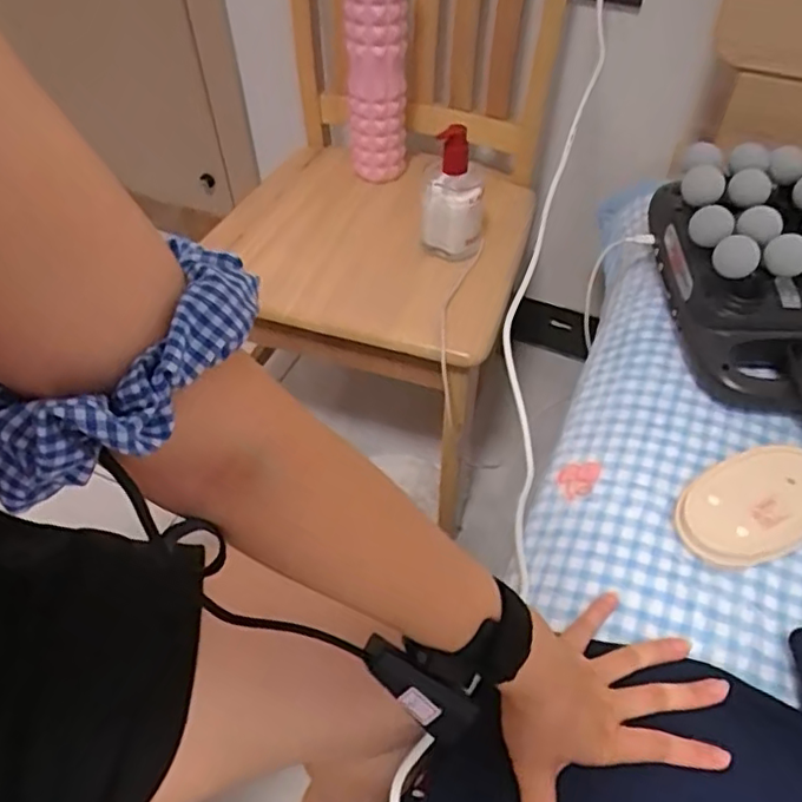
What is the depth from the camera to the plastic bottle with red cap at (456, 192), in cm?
79.9
